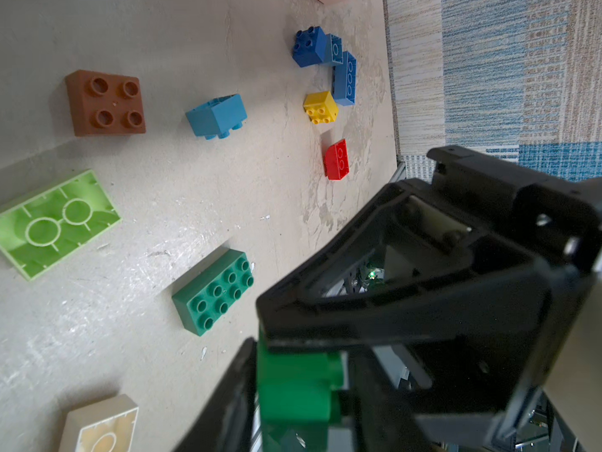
**What left-right and up-down translation of the end effector aligns it with the lime brick at <48, 223>, leaving depth alone? No need to be exact.**
Adjust 0.12 metres left and 0.01 metres up.

**Say the depth of the dark green lego brick at <297, 383>. No need to be exact.**
It's about 0.08 metres away.

**Along the gripper's pointing direction, how far is the fingertip plane from the lime brick at <48, 223>? No need to be exact.**
Approximately 0.05 metres.

